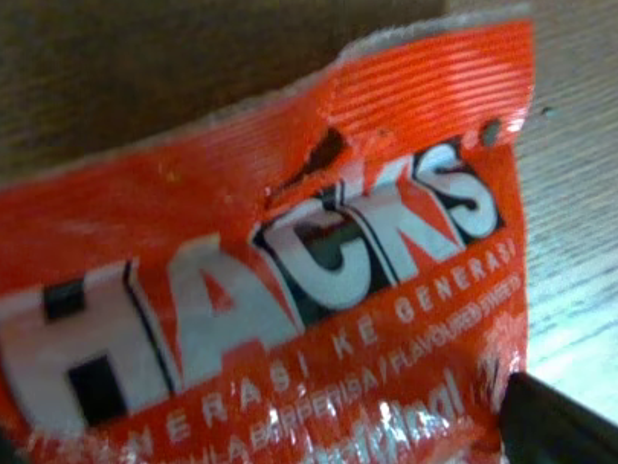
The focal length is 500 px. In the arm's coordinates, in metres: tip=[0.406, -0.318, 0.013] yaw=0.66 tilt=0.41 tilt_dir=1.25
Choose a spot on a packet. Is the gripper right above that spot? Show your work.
Packet: at (220, 310)
Spot straight below the gripper: (275, 402)
Gap right in the picture: about -0.015 m
Gap up in the picture: about 0.027 m
Picture right, in the arm's axes = (cos(yaw), sin(yaw)) = (cos(0.66), sin(0.66)) = (0.790, 0.613)
Picture up, in the arm's axes = (-sin(yaw), cos(yaw)) = (-0.613, 0.790)
Move = gap right * picture right + gap up * picture up = -0.015 * (0.790, 0.613) + 0.027 * (-0.613, 0.790) = (-0.028, 0.012) m
New position = tip + move = (0.406, -0.318) + (-0.028, 0.012) = (0.378, -0.306) m
Distance to move = sqrt((-0.028)^2 + 0.012^2) = 0.030 m
Lined up (within 0.02 m)? 0.030 >= 0.02, so no
